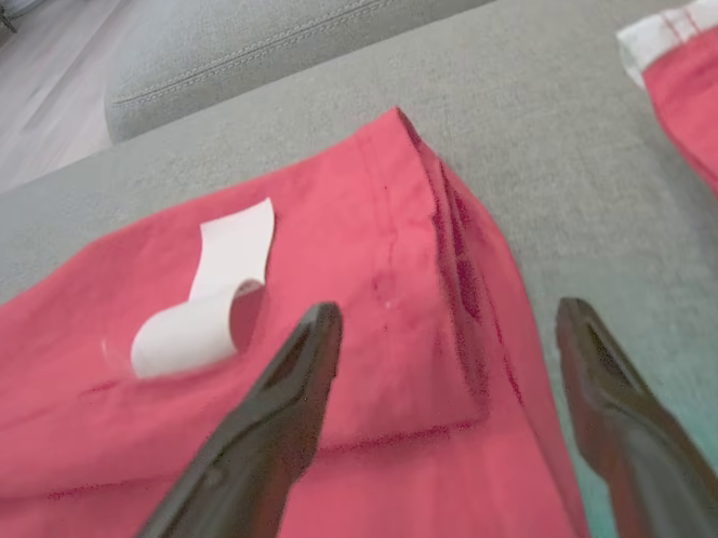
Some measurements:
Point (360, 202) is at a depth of 14.7 cm.
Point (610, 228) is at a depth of 13.5 cm.
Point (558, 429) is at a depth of 10.8 cm.
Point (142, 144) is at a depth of 31.4 cm.
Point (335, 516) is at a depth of 11.2 cm.
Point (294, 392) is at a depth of 8.5 cm.
